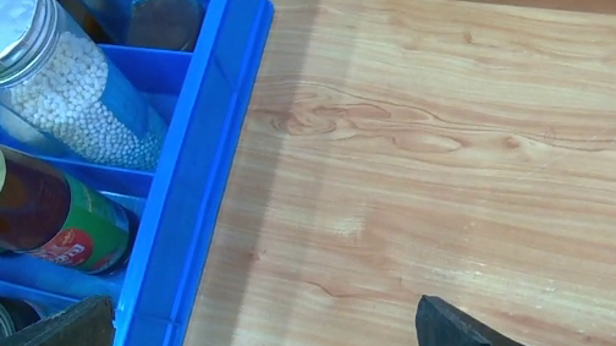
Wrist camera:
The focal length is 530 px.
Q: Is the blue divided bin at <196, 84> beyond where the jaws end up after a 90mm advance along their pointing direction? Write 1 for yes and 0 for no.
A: 1
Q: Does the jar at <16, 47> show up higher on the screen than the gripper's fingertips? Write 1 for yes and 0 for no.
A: 1.
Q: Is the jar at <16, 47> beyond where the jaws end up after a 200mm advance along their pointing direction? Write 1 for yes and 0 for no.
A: 0
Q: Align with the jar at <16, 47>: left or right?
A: Left.
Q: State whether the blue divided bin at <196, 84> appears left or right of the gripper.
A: Left.
